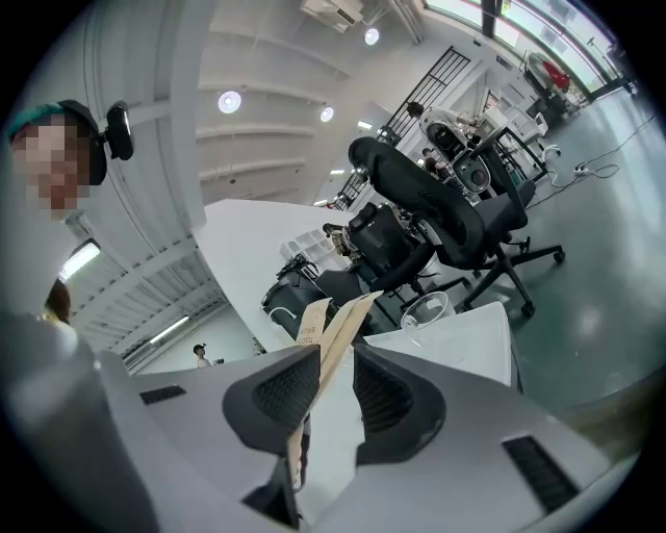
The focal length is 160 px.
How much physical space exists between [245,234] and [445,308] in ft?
9.99

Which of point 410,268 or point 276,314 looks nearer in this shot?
point 410,268

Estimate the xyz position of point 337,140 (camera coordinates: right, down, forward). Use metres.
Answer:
(0.116, -4.721, 4.857)

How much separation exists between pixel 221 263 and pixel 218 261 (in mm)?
47

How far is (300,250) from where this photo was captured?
2.99 m

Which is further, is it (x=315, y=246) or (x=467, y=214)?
(x=315, y=246)

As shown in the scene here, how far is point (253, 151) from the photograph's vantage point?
4.16 m

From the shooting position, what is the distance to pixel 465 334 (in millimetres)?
203

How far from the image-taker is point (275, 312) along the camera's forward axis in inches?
50.54

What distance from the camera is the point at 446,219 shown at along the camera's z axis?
0.60m

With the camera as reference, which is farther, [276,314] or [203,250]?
[203,250]

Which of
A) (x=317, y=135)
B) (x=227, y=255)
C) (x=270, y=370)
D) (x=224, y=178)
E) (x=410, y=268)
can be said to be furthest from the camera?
(x=317, y=135)

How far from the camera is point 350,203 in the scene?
6039 mm

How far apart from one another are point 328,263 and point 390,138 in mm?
4602

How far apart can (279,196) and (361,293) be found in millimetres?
6527

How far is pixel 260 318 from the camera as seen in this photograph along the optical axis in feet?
5.51

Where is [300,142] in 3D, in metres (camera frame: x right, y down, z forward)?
(-1.297, -4.770, 4.951)

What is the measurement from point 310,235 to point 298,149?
4.45 m

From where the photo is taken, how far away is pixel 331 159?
17.947ft

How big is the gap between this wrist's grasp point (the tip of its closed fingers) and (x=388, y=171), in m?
0.75

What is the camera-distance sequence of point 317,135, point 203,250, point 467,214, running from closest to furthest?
point 467,214
point 203,250
point 317,135

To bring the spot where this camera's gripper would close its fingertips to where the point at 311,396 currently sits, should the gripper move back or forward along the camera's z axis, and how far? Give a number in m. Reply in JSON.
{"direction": "back", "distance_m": 0.020}

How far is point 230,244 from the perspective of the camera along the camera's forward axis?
6.770 feet

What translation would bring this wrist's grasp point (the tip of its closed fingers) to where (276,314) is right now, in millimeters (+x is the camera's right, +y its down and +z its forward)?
(-501, 355, 1190)

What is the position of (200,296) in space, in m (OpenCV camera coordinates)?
(-3.366, 0.703, 3.216)

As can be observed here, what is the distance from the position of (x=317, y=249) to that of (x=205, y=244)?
6.648ft

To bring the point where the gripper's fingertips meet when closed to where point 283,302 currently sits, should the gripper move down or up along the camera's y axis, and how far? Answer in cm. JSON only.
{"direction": "down", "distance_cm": 27.7}
